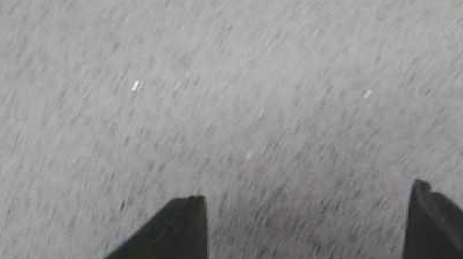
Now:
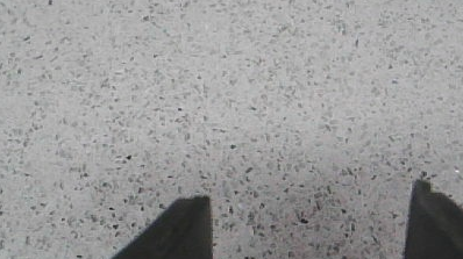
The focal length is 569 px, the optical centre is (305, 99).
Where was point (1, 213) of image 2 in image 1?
out of view
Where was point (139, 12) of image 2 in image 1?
hidden
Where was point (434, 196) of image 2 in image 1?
on the gripper
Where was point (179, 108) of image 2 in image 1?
out of view
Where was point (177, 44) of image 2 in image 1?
out of view
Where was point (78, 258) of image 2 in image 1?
out of view
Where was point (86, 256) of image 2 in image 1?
out of view
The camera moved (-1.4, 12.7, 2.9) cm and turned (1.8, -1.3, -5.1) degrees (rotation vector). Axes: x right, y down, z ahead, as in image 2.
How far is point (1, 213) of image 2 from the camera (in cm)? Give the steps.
In image 1: out of view, so can't triangulate
Estimated depth ≈ 24.8 cm
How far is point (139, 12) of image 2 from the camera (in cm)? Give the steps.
In image 1: hidden, so can't triangulate
Estimated depth ≈ 28.2 cm
